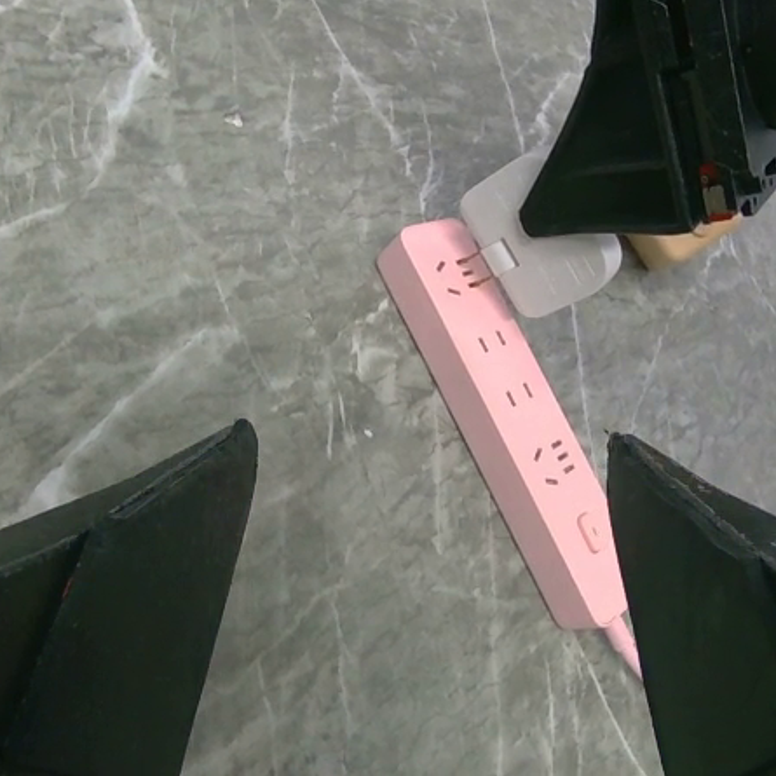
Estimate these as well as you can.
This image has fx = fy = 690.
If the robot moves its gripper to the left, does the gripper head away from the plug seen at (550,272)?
Yes.

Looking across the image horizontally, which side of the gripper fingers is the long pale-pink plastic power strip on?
Right.

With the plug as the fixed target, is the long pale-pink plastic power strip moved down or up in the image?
Up.

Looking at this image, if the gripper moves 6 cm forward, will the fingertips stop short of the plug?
Yes.

